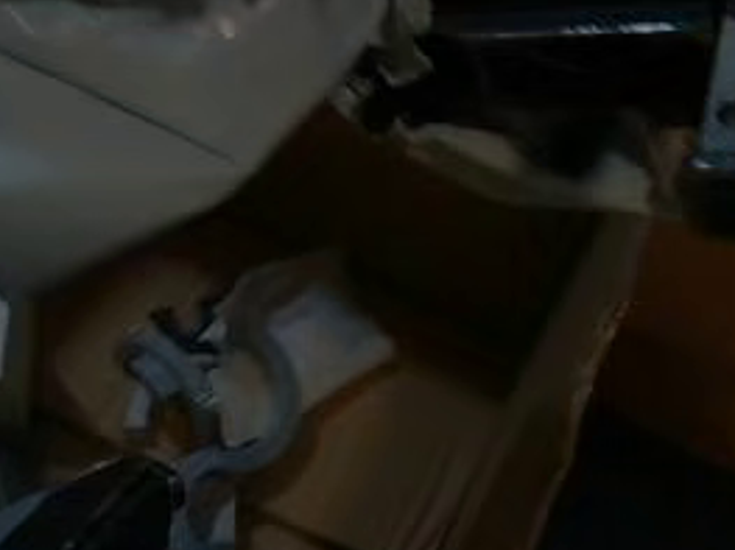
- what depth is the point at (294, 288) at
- 41.5 cm
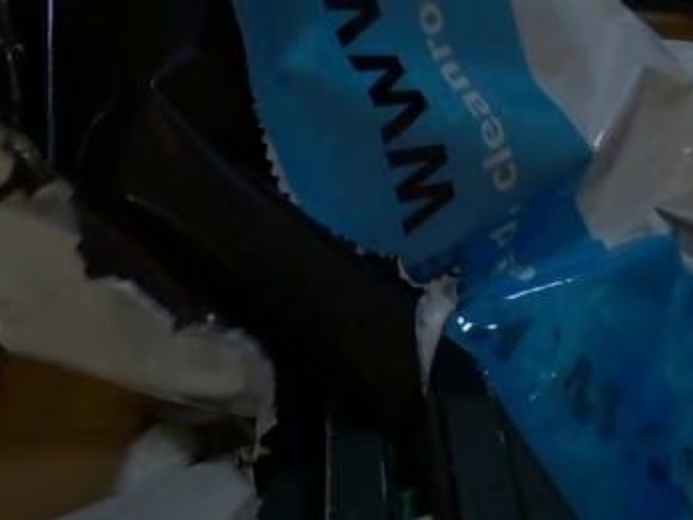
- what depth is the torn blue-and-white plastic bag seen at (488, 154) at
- 11.0 cm
